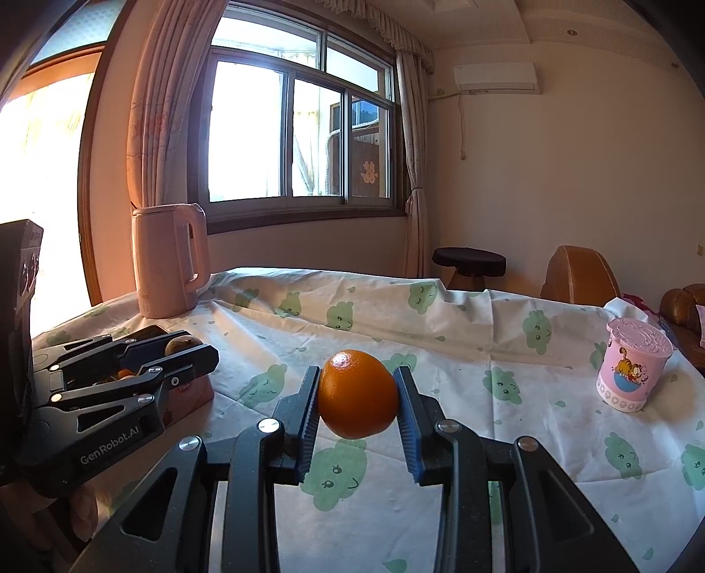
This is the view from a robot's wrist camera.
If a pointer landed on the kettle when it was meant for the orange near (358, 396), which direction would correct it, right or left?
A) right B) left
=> A)
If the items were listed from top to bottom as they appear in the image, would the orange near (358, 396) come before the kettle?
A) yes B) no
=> B)
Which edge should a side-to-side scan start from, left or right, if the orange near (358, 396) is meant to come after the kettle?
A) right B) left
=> B)
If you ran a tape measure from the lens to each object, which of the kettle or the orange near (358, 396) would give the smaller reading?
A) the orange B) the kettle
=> A)
